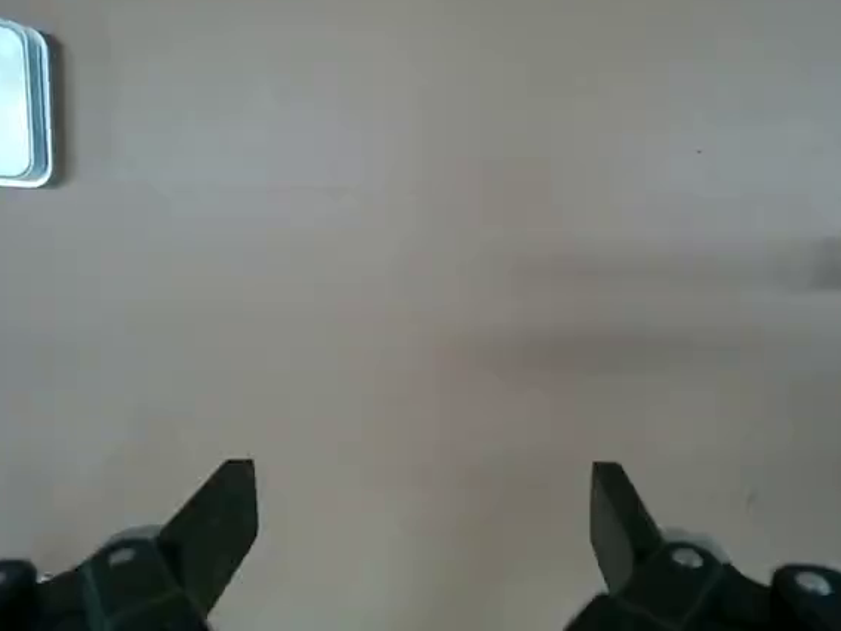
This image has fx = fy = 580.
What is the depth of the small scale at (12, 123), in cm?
54.4
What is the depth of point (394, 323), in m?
0.615
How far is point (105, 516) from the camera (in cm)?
62.4
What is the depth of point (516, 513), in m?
0.650
